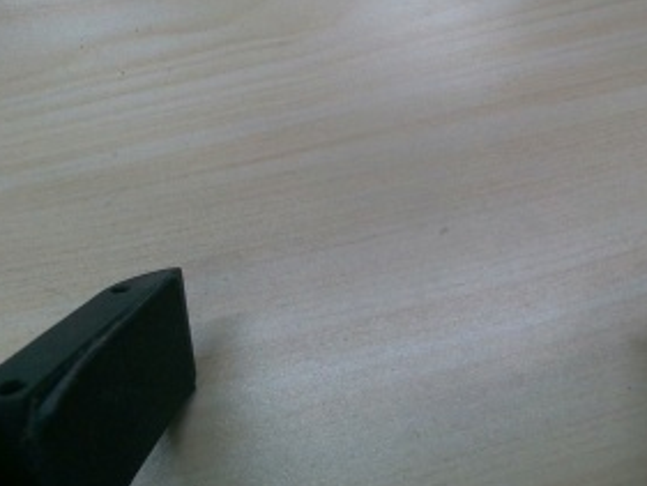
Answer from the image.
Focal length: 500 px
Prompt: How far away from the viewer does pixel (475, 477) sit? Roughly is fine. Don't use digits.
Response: nine centimetres

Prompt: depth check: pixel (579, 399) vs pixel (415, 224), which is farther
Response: pixel (415, 224)

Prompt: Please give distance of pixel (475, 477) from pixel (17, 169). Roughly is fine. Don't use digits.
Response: thirteen centimetres

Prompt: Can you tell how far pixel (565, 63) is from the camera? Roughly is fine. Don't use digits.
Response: thirteen centimetres

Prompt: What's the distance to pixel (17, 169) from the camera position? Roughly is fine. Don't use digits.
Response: thirteen centimetres

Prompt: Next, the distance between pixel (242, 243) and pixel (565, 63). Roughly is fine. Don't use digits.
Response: ten centimetres

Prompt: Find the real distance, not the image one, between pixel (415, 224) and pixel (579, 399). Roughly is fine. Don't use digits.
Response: five centimetres

